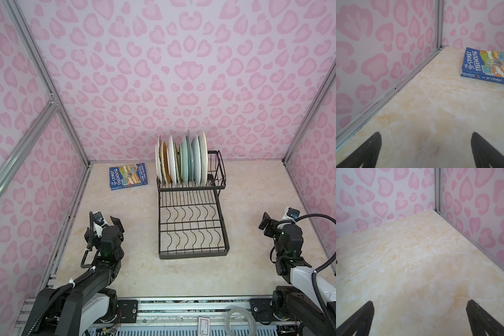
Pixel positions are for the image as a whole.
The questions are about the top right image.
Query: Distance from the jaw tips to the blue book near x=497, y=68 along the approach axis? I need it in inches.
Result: 9 in
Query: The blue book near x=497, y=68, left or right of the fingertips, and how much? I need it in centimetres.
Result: right: 23 cm
